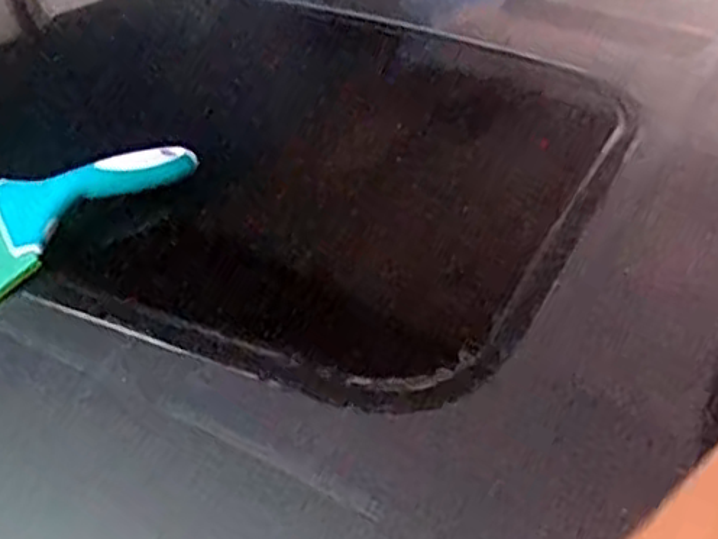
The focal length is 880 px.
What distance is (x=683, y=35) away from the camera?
1.625 m

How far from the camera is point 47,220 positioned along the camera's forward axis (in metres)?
0.585

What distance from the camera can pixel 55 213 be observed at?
588 millimetres

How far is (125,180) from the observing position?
23.95 inches

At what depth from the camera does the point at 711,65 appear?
49.45 inches

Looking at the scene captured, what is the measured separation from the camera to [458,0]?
176.2 cm

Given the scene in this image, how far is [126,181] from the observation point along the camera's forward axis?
1.999 feet

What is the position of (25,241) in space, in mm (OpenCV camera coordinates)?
(-219, -18, 578)

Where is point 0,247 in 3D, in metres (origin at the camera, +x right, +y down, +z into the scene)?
(-0.234, -0.015, 0.577)

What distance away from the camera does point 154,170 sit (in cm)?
62.1

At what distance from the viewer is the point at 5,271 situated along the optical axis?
56.2cm

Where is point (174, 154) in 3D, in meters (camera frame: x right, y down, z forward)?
(-0.131, -0.082, 0.629)
